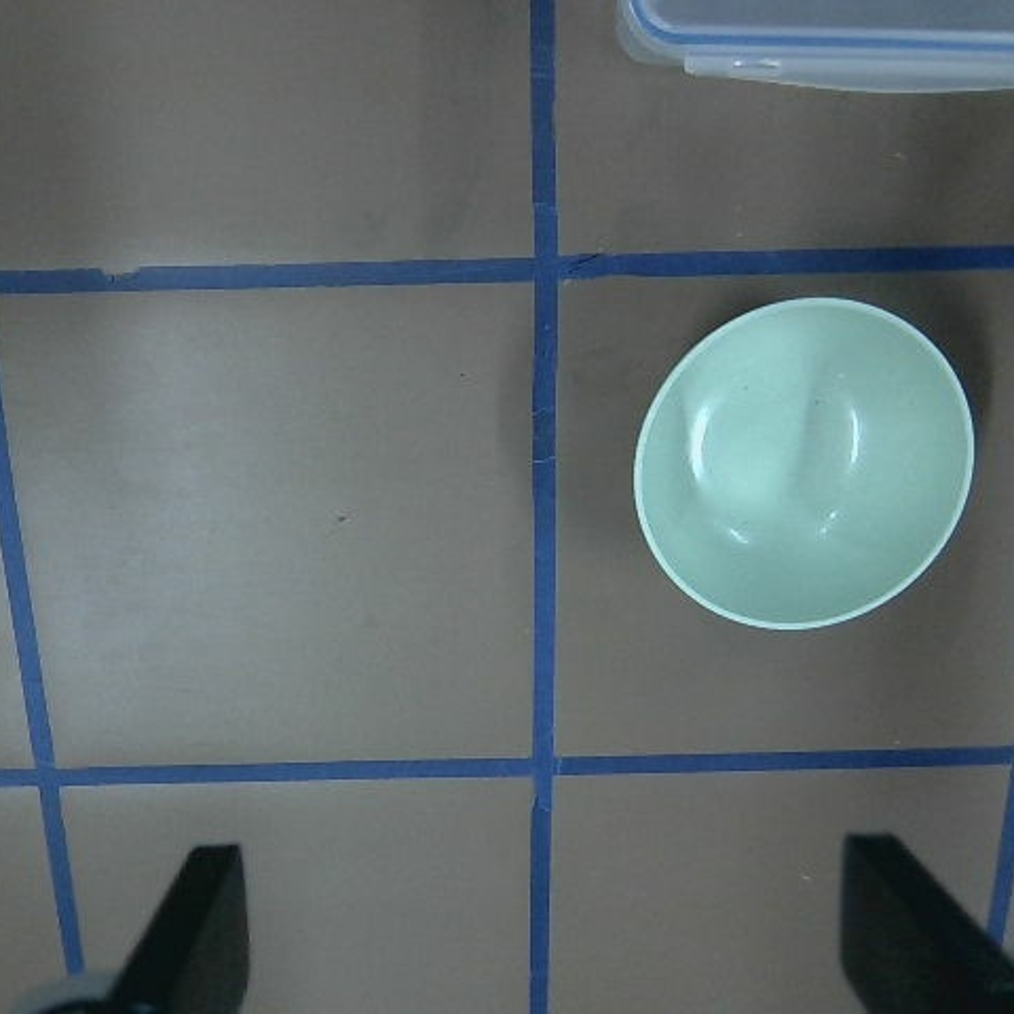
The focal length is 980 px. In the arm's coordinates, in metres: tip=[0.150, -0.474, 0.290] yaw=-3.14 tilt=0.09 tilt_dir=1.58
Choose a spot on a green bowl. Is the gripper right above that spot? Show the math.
Green bowl: pixel (805, 453)
Where the gripper would land: (491, 504)
Offset right in the picture ~ 0.142 m
Offset up in the picture ~ 0.021 m
Picture right, in the arm's axes = (cos(yaw), sin(yaw)) = (cos(-3.14), sin(-3.14)) = (-1.000, -0.002)
Picture up, in the arm's axes = (-sin(yaw), cos(yaw)) = (0.002, -1.000)
Move = offset right * picture right + offset up * picture up = 0.142 * (-1.000, -0.002) + 0.021 * (0.002, -1.000) = (-0.142, -0.021) m
Goal = tip + move = (0.150, -0.474) + (-0.142, -0.021) = (0.008, -0.495) m
Distance to move = sqrt((-0.142)**2 + (-0.021)**2) = 0.144 m
Lined up (within 0.02 m)? 0.144 >= 0.02, so no
